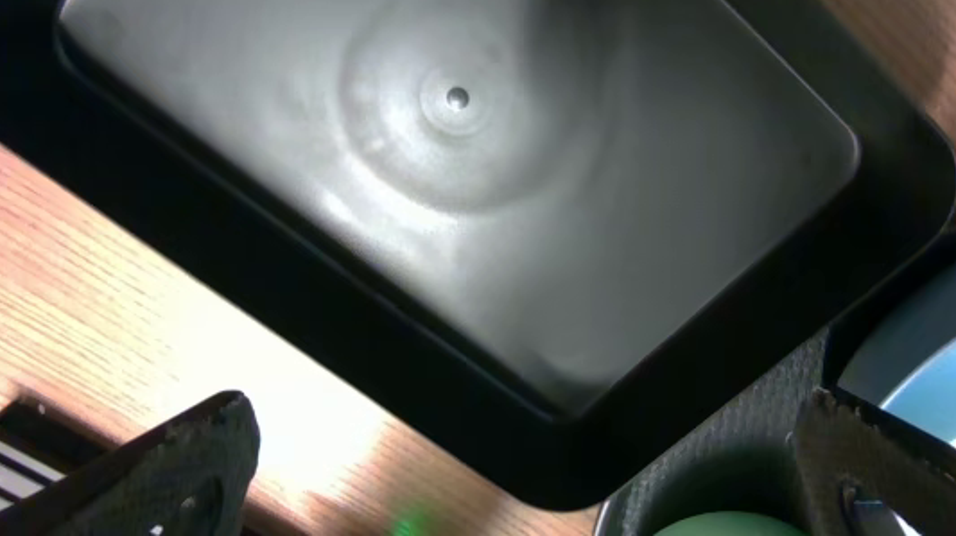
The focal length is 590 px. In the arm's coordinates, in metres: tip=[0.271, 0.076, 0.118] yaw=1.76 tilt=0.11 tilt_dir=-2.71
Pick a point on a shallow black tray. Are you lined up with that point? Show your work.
Shallow black tray: pixel (553, 456)
Going straight down, the gripper lands at: (536, 187)
Offset right in the picture: about 0.008 m
Offset up in the picture: about -0.111 m
Picture right, in the arm's axes = (cos(yaw), sin(yaw)) = (cos(1.76), sin(1.76)) = (-0.188, 0.982)
Picture up, in the arm's axes = (-sin(yaw), cos(yaw)) = (-0.982, -0.188)
Move = offset right * picture right + offset up * picture up = 0.008 * (-0.188, 0.982) + (-0.111) * (-0.982, -0.188) = (0.107, 0.029) m
Goal = tip + move = (0.271, 0.076) + (0.107, 0.029) = (0.378, 0.105) m
Length of the move = sqrt(0.107^2 + 0.029^2) = 0.111 m
Lined up (within 0.02 m)? 0.111 >= 0.02, so no
